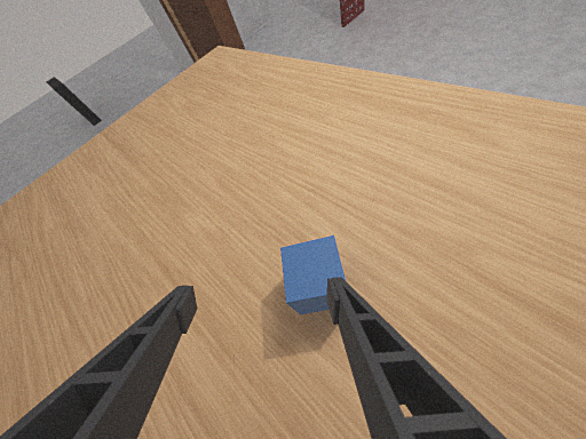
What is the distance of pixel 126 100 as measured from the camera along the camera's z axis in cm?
227.3

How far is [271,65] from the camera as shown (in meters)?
0.504

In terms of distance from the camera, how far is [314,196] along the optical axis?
0.297 metres

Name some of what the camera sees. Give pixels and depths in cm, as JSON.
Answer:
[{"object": "cube", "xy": [310, 273], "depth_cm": 19.4}]

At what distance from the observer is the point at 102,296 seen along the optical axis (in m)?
0.300

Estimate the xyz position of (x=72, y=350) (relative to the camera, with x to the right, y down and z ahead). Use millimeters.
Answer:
(-248, 147, 270)

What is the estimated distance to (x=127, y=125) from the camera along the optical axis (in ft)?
1.748

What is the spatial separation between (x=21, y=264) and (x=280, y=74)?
21.39 inches

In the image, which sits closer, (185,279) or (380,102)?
(185,279)

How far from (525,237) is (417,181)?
4.16 inches

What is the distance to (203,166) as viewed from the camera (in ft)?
1.263

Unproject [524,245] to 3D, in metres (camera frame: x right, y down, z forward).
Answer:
(0.202, 0.022, 0.209)

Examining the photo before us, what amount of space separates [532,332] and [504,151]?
18.6 centimetres

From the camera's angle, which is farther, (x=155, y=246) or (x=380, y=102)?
(x=380, y=102)

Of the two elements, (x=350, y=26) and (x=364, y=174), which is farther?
(x=350, y=26)

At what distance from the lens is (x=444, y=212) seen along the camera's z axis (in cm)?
24.3

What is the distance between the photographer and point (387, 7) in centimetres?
189.3

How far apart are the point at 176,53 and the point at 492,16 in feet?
7.772
